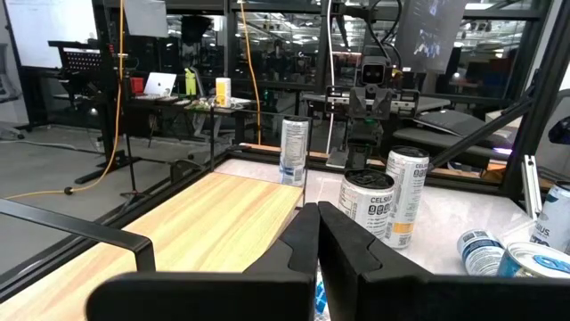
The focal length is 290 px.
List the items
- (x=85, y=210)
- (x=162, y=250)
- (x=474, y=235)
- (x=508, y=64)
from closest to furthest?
(x=162, y=250) < (x=474, y=235) < (x=85, y=210) < (x=508, y=64)

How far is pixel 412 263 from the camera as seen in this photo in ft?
0.20

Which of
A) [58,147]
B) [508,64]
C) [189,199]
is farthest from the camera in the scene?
[58,147]

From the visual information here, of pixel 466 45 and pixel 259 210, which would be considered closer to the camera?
pixel 259 210

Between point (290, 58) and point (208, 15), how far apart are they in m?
1.07

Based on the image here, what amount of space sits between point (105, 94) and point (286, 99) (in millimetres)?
1871

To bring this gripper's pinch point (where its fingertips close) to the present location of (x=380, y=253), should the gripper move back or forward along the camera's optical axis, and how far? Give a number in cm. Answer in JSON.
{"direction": "back", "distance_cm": 4.4}

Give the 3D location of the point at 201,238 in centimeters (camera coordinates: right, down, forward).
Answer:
(-11.3, 9.9, 37.9)

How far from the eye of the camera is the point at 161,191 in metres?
0.58

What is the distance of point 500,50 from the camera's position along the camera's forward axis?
3058 mm

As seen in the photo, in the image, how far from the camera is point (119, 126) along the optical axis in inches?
97.73

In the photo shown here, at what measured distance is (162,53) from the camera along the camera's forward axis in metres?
3.39

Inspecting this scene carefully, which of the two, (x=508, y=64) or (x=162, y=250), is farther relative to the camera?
(x=508, y=64)

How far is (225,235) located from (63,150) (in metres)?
3.83

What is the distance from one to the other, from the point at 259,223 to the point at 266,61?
10.617 feet

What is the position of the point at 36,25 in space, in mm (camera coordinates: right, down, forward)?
(-3059, -1677, 3474)

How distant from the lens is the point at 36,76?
3695mm

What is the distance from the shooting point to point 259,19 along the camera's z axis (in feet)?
10.74

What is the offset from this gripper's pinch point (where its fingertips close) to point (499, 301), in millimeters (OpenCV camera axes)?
(16, -2, -74)

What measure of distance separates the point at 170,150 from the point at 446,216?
11.185ft

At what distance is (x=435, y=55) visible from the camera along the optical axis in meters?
1.14

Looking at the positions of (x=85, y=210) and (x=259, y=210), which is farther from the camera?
(x=85, y=210)

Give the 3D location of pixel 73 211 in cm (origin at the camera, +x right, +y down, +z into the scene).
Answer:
(-156.4, 35.2, 208.3)

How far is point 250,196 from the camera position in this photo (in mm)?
507

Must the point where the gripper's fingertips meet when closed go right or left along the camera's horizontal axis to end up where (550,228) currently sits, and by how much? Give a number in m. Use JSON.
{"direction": "right", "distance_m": 0.295}

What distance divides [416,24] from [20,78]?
481.7 cm

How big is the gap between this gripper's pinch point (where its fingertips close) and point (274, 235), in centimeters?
30.1
